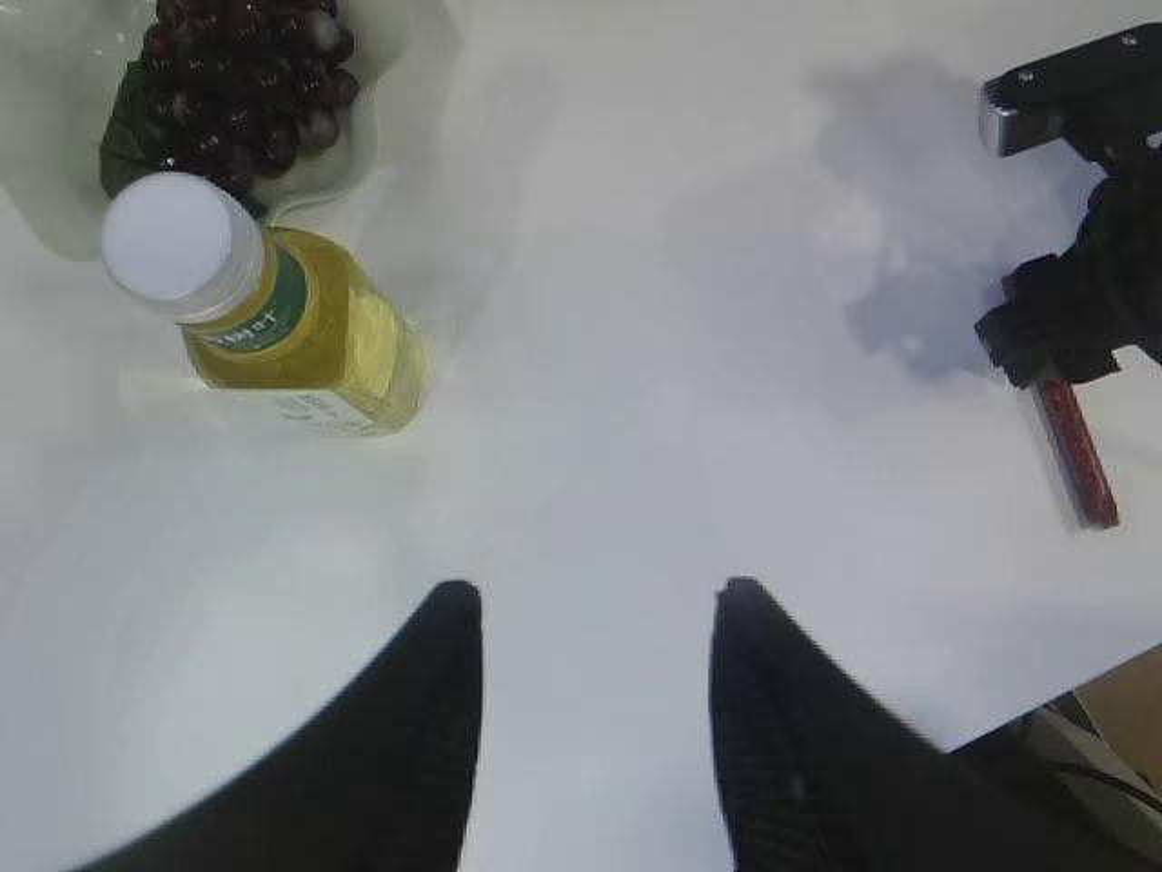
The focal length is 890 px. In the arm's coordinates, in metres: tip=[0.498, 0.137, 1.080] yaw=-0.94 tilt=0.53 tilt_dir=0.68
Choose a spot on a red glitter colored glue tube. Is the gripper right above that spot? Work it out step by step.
Red glitter colored glue tube: pixel (1070, 449)
Where the gripper would land: (604, 577)
Gap right in the image: about 0.223 m
Gap up in the image: about 0.064 m
Image right, in the arm's axes = (cos(yaw), sin(yaw)) = (cos(-0.94), sin(-0.94)) = (0.590, -0.808)
Image up, in the arm's axes = (-sin(yaw), cos(yaw)) = (0.808, 0.590)
Move = gap right * image right + gap up * image up = 0.223 * (0.590, -0.808) + 0.064 * (0.808, 0.590) = (0.183, -0.142) m
New position = tip + move = (0.498, 0.137) + (0.183, -0.142) = (0.681, -0.005) m
Distance to move = sqrt(0.183^2 + (-0.142)^2) = 0.232 m
Lined up (within 0.02 m)? 0.232 >= 0.02, so no
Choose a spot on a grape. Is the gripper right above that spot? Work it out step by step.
Grape: pixel (242, 80)
Where the gripper would land: (604, 577)
Gap right in the image: about -0.165 m
Gap up in the image: about 0.221 m
Image right, in the arm's axes = (cos(yaw), sin(yaw)) = (cos(-0.94), sin(-0.94)) = (0.590, -0.808)
Image up, in the arm's axes = (-sin(yaw), cos(yaw)) = (0.808, 0.590)
Move = gap right * image right + gap up * image up = -0.165 * (0.590, -0.808) + 0.221 * (0.808, 0.590) = (0.081, 0.264) m
New position = tip + move = (0.498, 0.137) + (0.081, 0.264) = (0.579, 0.401) m
Distance to move = sqrt(0.081^2 + 0.264^2) = 0.276 m
Lined up (within 0.02 m)? 0.276 >= 0.02, so no
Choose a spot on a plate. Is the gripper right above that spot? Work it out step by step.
Plate: pixel (338, 160)
Where the gripper would land: (604, 577)
Gap right in the image: about -0.134 m
Gap up in the image: about 0.203 m
Image right, in the arm's axes = (cos(yaw), sin(yaw)) = (cos(-0.94), sin(-0.94)) = (0.590, -0.808)
Image up, in the arm's axes = (-sin(yaw), cos(yaw)) = (0.808, 0.590)
Move = gap right * image right + gap up * image up = -0.134 * (0.590, -0.808) + 0.203 * (0.808, 0.590) = (0.085, 0.228) m
New position = tip + move = (0.498, 0.137) + (0.085, 0.228) = (0.583, 0.365) m
Distance to move = sqrt(0.085^2 + 0.228^2) = 0.243 m
Lined up (within 0.02 m)? 0.243 >= 0.02, so no
